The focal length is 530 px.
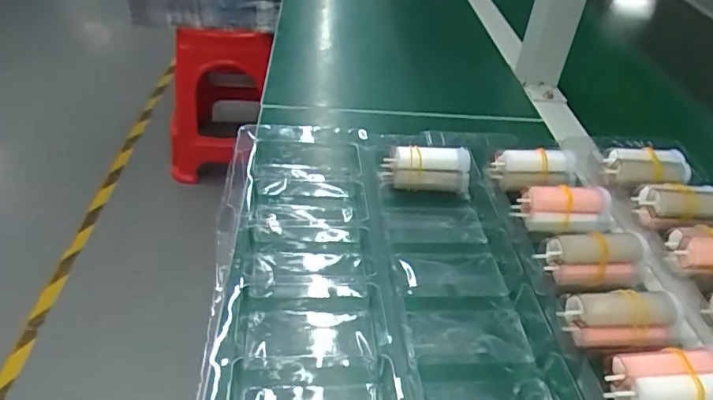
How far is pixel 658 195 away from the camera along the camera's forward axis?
40.2 cm

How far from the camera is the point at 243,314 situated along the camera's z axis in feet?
1.044

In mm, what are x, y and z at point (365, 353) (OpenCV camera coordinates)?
(5, 89, 306)

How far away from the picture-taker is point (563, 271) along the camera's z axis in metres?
0.348

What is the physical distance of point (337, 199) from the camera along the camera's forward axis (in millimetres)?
401

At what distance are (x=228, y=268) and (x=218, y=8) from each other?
0.553 metres

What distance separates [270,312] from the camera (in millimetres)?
322

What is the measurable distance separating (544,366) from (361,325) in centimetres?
10.9

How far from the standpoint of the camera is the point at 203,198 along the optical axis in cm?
118.4

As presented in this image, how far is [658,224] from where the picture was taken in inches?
15.76

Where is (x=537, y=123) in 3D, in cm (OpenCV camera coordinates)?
(18.0, -7.6, 52.5)

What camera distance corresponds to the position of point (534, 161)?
16.64 inches

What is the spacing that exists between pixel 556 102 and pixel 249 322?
1.325 feet

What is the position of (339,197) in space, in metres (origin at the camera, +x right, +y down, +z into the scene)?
(-0.013, -0.002, 0.401)

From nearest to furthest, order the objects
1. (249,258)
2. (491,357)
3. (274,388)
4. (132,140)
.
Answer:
(274,388)
(491,357)
(249,258)
(132,140)

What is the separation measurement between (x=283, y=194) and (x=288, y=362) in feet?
0.451

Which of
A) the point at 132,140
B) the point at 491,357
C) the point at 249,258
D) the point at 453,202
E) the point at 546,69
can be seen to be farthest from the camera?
the point at 132,140

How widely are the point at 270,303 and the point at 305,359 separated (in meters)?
0.044

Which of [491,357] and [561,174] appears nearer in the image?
[491,357]

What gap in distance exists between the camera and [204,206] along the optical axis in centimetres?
119.8

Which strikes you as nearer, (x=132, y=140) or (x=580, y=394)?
(x=580, y=394)

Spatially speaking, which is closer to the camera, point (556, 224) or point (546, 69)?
point (556, 224)

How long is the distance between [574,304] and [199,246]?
1.094 meters
